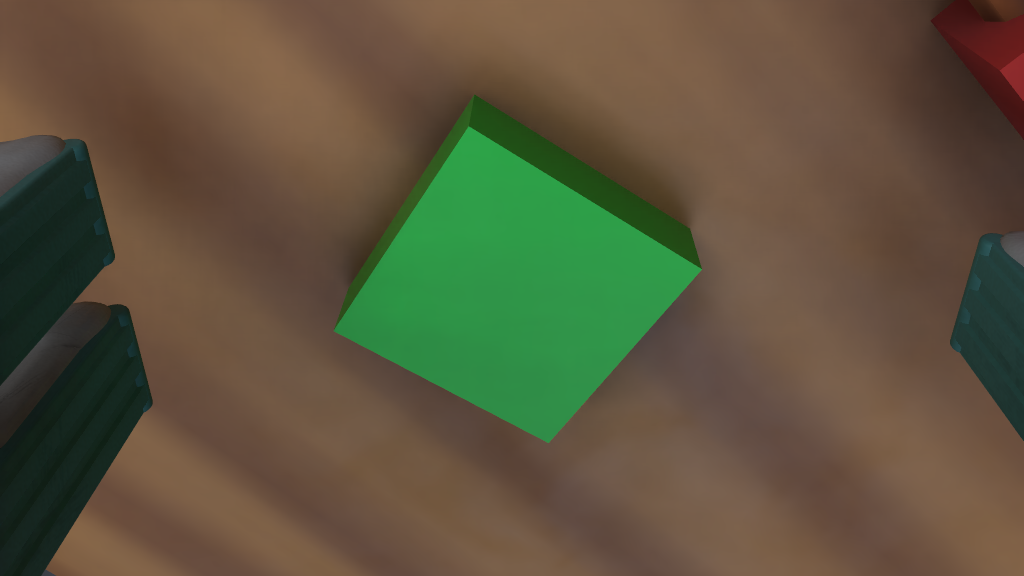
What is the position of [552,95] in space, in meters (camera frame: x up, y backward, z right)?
(0.031, -0.148, 0.007)

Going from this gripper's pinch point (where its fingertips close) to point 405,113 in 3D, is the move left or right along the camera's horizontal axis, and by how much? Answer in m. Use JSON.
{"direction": "left", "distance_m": 0.021}

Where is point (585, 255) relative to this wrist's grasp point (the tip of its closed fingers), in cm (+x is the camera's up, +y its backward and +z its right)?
(0.5, -1.5, 0.8)

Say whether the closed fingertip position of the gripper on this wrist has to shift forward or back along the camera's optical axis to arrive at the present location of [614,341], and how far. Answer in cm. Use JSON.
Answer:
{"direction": "forward", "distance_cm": 2.3}

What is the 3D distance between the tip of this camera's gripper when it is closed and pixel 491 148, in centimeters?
2.2

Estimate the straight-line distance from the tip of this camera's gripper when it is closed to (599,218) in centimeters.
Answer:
1.8

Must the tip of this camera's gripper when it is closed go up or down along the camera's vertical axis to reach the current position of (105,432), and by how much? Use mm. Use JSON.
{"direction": "down", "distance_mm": 21}

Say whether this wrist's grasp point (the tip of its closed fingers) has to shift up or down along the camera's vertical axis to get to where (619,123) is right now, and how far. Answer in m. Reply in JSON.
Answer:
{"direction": "up", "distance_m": 0.026}

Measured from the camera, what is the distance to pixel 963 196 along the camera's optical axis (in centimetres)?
15.5

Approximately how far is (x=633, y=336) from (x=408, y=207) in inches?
1.71

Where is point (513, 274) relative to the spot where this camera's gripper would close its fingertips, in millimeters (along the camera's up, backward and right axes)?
(2, -17, -4)

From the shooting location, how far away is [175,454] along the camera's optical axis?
0.19 metres

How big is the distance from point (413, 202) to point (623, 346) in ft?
0.14

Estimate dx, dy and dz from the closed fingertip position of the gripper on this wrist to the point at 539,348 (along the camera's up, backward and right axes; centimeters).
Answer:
(-1.1, -2.4, 0.1)

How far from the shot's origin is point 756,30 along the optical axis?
0.14 meters

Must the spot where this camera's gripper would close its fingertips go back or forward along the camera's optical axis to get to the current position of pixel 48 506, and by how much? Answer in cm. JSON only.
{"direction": "back", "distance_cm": 1.8}

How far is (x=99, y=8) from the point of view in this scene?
0.14 m

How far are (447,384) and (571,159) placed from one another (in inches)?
1.76

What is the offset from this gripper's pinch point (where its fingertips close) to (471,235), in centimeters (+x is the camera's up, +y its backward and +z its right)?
(0.8, -1.3, -1.0)

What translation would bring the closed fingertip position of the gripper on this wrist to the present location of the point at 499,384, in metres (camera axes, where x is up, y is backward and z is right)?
(-0.018, -0.029, -0.006)
